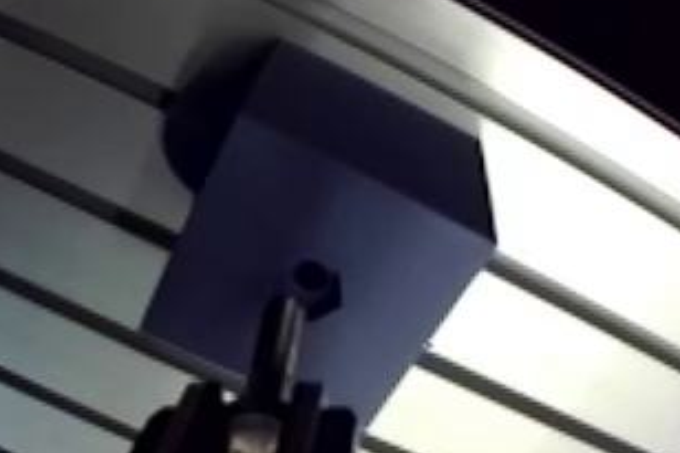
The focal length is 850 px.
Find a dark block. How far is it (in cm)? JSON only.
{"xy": [343, 175], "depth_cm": 20.9}
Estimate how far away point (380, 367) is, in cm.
24.2
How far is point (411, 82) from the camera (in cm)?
26.5
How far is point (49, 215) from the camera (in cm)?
29.3
